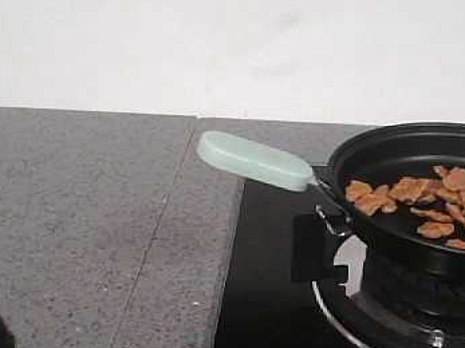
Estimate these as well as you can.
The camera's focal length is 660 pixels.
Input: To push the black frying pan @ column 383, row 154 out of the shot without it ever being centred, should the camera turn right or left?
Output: Left.
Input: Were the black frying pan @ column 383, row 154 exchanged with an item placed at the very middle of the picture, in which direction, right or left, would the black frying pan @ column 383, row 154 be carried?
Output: Left.
